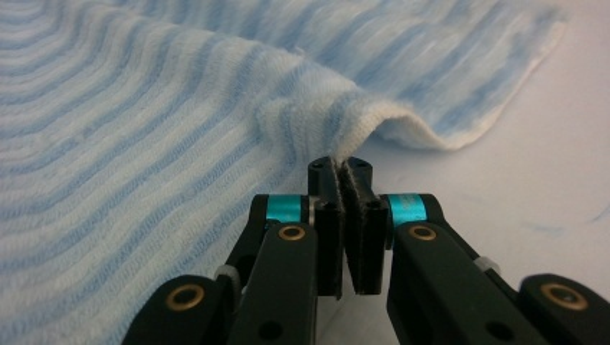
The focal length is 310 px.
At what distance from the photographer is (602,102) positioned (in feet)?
0.441

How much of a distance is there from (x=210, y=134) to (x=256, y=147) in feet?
0.064

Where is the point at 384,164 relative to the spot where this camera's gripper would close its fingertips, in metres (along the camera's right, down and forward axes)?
(0.021, -0.011, 0.004)

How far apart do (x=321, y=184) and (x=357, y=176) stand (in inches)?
0.43

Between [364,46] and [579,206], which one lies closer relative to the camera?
[579,206]

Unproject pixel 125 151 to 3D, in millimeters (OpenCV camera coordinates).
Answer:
(-65, -8, 114)

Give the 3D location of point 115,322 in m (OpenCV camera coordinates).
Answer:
(-0.051, 0.041, 0.084)

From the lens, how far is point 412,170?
119 millimetres

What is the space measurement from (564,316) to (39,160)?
0.156 m

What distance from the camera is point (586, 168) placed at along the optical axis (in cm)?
11.9

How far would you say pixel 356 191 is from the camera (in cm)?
8.1

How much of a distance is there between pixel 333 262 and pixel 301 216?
0.014m

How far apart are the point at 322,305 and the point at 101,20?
0.178 m

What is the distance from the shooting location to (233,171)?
0.344ft

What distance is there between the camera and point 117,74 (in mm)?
147

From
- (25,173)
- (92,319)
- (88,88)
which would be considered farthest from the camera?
(88,88)

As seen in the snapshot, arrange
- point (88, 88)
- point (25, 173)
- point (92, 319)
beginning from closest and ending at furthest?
point (92, 319), point (25, 173), point (88, 88)

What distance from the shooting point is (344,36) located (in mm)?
157

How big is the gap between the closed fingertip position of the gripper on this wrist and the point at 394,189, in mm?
25

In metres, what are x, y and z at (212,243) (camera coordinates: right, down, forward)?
(-0.027, 0.021, 0.093)

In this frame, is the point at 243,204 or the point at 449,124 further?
the point at 449,124

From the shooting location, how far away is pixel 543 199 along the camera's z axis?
0.113m

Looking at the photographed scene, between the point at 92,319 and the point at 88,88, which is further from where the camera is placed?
the point at 88,88

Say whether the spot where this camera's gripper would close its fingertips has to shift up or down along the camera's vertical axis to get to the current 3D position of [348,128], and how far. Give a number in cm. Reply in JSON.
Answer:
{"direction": "up", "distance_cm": 2.3}

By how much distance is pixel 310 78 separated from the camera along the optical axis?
0.391 feet

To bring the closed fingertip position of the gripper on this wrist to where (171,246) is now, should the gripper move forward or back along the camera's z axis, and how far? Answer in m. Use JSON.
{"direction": "back", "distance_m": 0.019}

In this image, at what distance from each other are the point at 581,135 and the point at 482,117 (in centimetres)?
3.9
